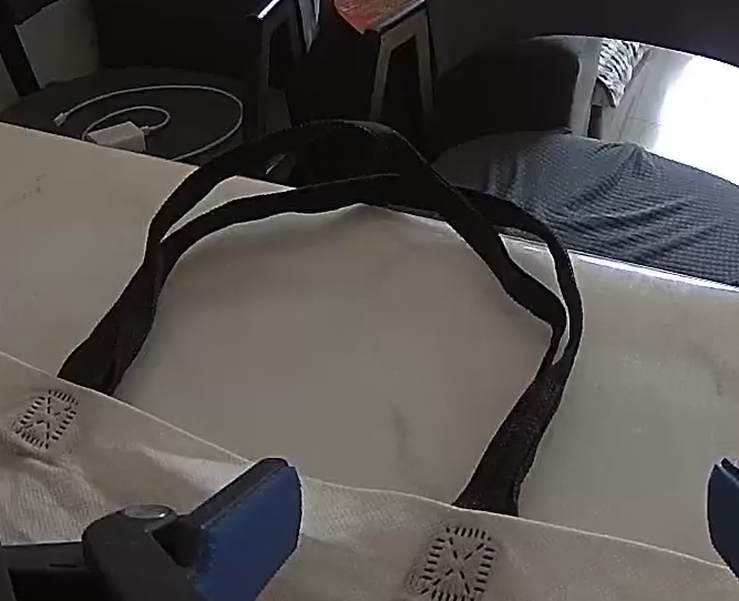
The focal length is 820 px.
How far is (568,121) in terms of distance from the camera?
1058 millimetres

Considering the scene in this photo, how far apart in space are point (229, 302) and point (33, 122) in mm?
904

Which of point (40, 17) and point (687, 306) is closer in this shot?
point (687, 306)

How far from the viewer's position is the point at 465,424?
274 millimetres

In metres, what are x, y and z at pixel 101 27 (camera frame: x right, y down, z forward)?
(-0.452, -0.438, 1.267)

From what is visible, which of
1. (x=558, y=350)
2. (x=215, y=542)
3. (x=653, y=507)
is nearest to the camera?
(x=215, y=542)

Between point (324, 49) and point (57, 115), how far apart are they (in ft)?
1.292

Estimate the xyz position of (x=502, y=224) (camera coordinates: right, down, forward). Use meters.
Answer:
(0.055, -0.032, 0.342)

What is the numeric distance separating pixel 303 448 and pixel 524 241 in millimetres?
137

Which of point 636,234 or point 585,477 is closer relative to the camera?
point 585,477

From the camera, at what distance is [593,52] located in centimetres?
106.8

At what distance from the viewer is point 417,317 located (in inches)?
12.35

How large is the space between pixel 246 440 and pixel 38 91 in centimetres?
108.8

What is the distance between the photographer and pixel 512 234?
0.345 metres

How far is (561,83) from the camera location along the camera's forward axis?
1032 millimetres

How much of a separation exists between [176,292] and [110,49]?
1101 millimetres

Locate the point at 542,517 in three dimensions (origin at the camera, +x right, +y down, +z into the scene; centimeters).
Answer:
(5.1, 6.6, 24.3)

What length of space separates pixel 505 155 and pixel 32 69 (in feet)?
2.472

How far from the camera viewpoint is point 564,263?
0.311 m

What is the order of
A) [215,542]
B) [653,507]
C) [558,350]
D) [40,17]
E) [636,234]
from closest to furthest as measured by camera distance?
1. [215,542]
2. [653,507]
3. [558,350]
4. [636,234]
5. [40,17]

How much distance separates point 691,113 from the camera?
6.696 ft

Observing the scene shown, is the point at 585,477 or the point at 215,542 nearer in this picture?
the point at 215,542

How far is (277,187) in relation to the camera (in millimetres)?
380
